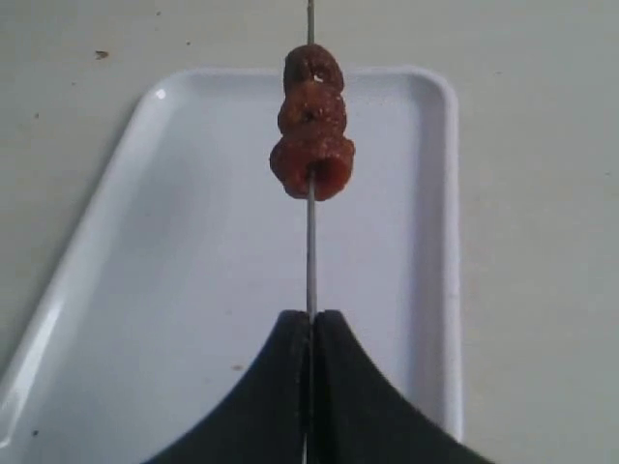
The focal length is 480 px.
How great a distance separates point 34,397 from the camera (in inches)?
8.45

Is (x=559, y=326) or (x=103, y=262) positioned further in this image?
(x=103, y=262)

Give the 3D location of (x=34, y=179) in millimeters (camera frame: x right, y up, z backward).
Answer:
(-168, 21, -296)

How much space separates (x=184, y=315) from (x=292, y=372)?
0.153m

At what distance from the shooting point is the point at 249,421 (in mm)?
71

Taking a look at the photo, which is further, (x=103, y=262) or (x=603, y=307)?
(x=103, y=262)

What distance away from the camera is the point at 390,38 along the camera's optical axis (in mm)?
317

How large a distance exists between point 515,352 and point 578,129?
5.06 inches

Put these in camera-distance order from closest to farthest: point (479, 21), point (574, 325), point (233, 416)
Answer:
point (233, 416)
point (574, 325)
point (479, 21)

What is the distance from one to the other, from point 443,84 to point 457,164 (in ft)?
0.170

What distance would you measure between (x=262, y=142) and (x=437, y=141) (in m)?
0.100

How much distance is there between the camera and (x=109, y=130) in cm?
31.0

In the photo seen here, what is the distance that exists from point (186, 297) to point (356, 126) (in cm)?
13.4

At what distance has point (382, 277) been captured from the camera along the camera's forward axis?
0.221 meters

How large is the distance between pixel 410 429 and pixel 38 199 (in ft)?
0.923

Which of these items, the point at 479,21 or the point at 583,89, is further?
the point at 479,21

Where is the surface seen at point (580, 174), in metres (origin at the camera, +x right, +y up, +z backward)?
(0.134, 0.019, -0.236)

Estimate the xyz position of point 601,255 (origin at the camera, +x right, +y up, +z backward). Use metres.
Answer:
(0.129, -0.018, -0.211)

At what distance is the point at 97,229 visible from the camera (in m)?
0.260

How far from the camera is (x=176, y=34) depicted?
36.0 cm

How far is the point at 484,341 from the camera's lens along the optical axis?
0.199 meters

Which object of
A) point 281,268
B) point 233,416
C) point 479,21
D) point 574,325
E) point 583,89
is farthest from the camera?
point 479,21

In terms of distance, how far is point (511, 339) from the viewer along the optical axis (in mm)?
197
